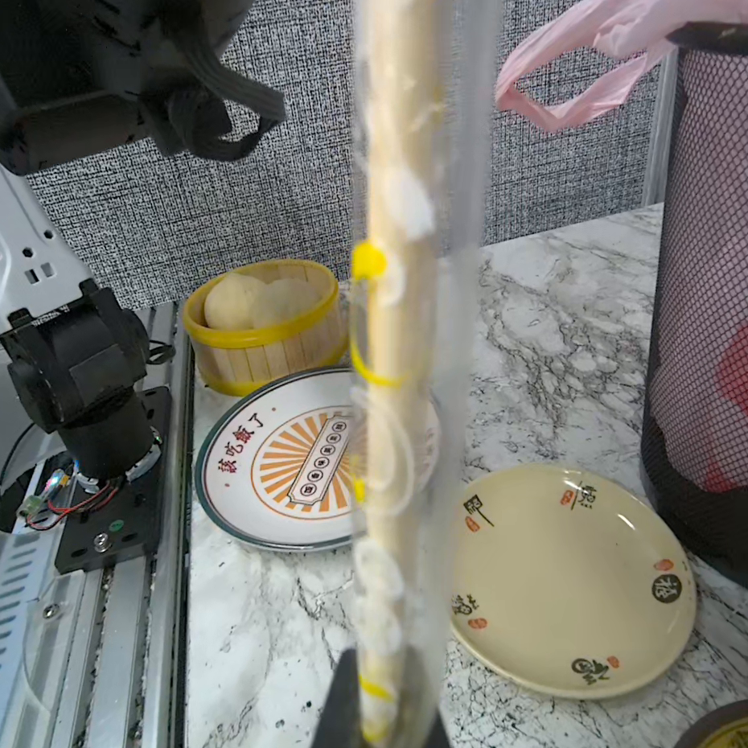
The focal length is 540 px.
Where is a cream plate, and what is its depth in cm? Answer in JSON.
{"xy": [574, 585], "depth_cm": 33.2}
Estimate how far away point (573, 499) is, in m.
0.38
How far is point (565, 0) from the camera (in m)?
0.70
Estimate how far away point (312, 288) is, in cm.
58.2
